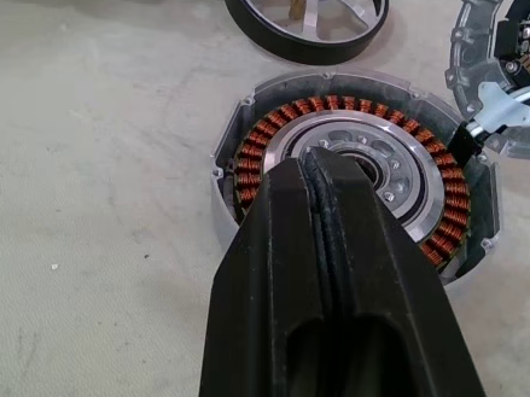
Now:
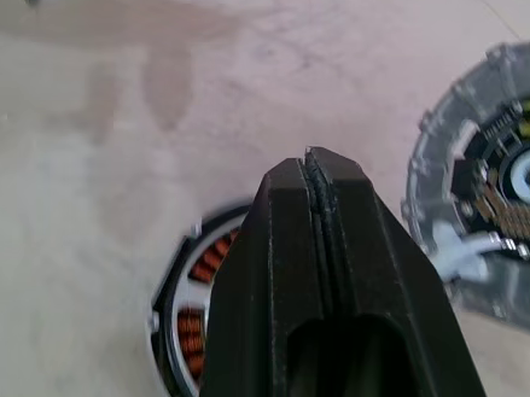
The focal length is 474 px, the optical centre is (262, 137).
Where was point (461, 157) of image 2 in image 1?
[504, 19]
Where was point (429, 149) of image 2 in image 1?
[472, 17]
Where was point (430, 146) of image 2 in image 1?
[473, 15]
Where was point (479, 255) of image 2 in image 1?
[526, 103]
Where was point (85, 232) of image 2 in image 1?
[145, 118]
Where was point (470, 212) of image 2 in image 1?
[514, 68]
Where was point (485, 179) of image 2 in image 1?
out of view
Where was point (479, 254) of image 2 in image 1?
[526, 102]
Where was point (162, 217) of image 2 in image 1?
[215, 105]
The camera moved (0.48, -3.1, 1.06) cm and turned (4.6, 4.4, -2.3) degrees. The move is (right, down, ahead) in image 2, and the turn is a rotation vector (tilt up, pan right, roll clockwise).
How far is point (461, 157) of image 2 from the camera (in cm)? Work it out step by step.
In image 1: (504, 19)
Lens distortion: small
Corrected for the turn = (504, 19) rotated by (-4.6, -4.4, 2.3) degrees = (460, 71)
Shift in y = 71 - 157 = -86 px
Pixels from centre = 71 - 137 = -66 px
Depth = (focal length * move down - pixels from centre * move ahead) / shift = (474 * (-3.1) - (-66) * 1.06) / (-86) = (-1469.4 - (-69.96)) / (-86) = -1399.44 / (-86) = 16.3 cm
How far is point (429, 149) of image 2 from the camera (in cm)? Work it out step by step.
In image 1: (472, 17)
Lens distortion: small
Corrected for the turn = (472, 17) rotated by (-4.6, -4.4, 2.3) degrees = (431, 67)
Shift in y = 67 - 149 = -82 px
Pixels from centre = 67 - 137 = -70 px
Depth = (focal length * move down - pixels from centre * move ahead) / shift = (474 * (-3.1) - (-70) * 1.06) / (-82) = (-1469.4 - (-74.2)) / (-82) = -1395.2 / (-82) = 17.0 cm
